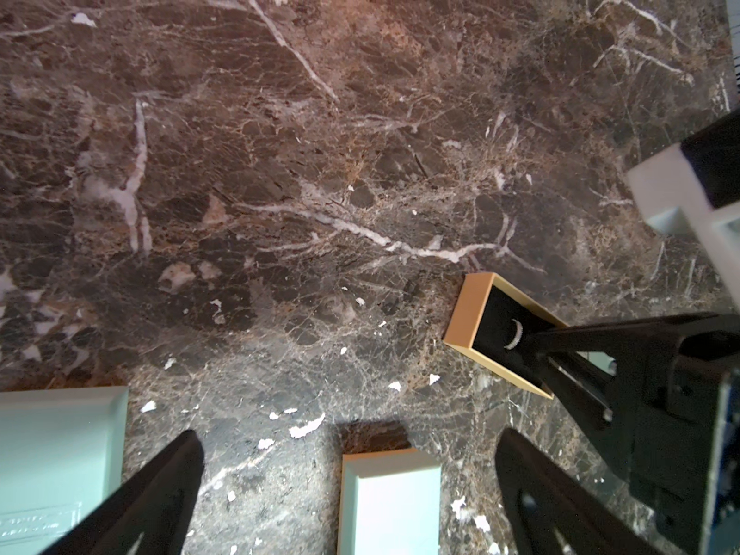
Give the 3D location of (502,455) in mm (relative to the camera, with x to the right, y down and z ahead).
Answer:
(39, 49, 97)

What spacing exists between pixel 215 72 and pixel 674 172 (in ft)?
0.72

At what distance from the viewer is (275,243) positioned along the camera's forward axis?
170mm

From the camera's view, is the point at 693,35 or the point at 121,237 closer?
the point at 121,237

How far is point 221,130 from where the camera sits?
0.16 metres

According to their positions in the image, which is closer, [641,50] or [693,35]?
[641,50]

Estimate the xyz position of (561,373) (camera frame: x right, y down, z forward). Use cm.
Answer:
(11.0, 5.2, 19.2)

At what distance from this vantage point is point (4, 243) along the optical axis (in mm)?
122

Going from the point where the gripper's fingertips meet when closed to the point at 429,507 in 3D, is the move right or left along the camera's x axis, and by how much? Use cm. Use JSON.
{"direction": "right", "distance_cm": 3.9}

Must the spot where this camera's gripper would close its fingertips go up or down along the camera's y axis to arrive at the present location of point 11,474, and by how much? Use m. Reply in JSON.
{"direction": "down", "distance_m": 0.017}

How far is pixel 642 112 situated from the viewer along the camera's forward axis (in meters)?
0.32

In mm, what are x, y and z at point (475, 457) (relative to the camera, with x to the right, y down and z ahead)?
(70, 114, 222)

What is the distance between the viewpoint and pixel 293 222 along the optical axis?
17.5 cm

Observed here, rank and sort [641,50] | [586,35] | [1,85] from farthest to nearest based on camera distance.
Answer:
[641,50] > [586,35] > [1,85]

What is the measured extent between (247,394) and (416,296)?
114 mm

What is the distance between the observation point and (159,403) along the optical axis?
144 mm

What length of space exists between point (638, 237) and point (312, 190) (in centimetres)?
31.2

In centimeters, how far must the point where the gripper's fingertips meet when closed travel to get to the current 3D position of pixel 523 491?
4.9

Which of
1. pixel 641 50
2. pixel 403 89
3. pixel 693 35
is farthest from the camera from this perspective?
pixel 693 35

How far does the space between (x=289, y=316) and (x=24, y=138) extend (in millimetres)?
142

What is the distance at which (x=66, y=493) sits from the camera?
0.354ft

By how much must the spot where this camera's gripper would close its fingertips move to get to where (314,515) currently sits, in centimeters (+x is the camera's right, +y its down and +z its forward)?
(-2.4, 7.6, 7.8)

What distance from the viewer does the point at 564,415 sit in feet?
0.85

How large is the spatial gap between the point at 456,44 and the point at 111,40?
216 mm

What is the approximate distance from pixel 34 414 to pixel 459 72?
0.959ft

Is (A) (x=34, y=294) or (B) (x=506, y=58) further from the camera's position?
(B) (x=506, y=58)

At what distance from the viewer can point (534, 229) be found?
0.26 metres
